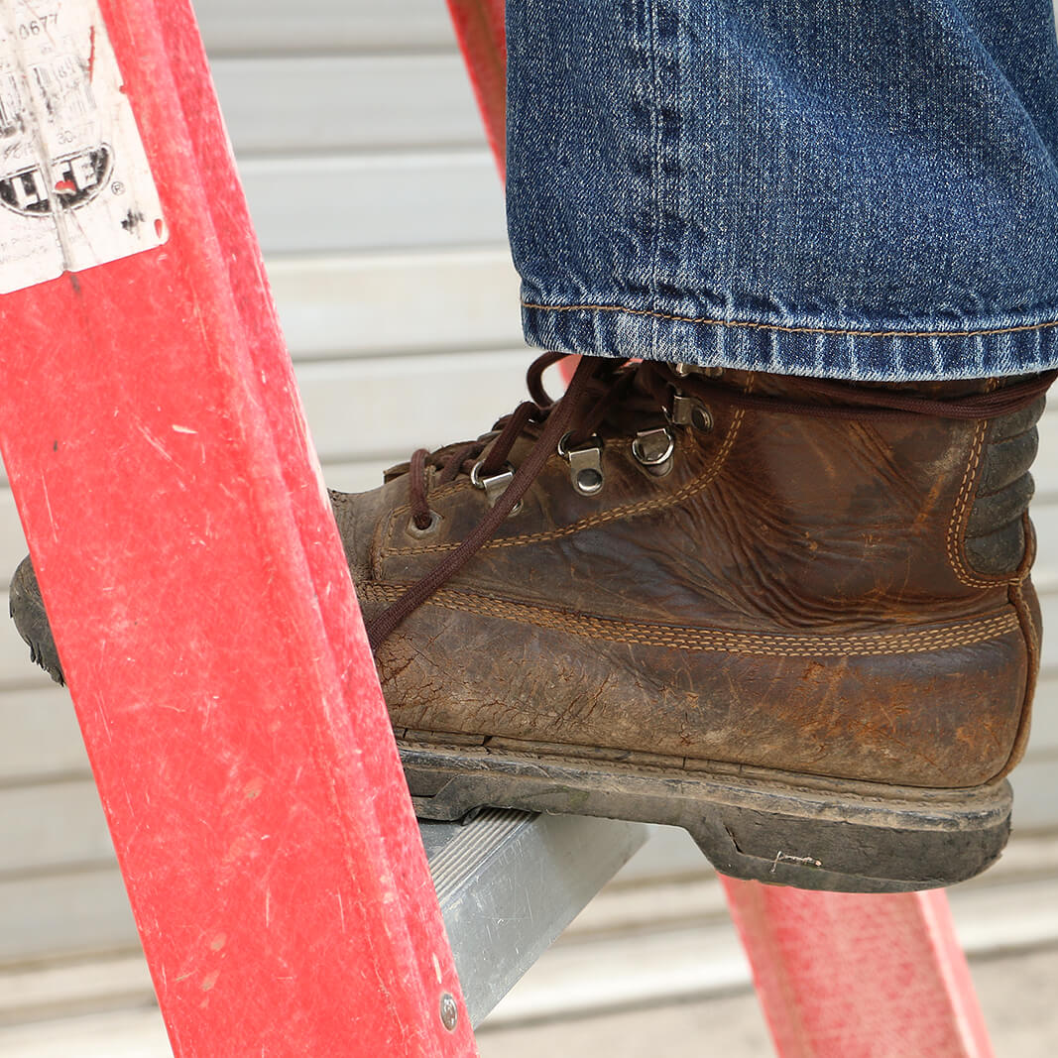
How far is point (x=950, y=622) from me, looking through this camera in millimetres? No need to be exact.
556 mm
Does the jean cuff hem appear deeper in the image than the black rubber outsole at (x=700, y=804)? Write 1 for yes and 0 for no.
0
I need to know which of the brown leather work boot and point (x=874, y=176) is farther from the camera.
The brown leather work boot
Please report the distance between the lens and point (x=844, y=425). Report lengths in millimetres. No need to be exact.
518 mm
Estimate the camera's range to point (x=760, y=166). Report lengths in millimetres. No need to be exact.
466 mm
need distance the jean cuff hem at (x=813, y=343) to the brown leather work boot at (x=719, y=616)
Report lengths in millimetres. No need to be exact.
109 mm
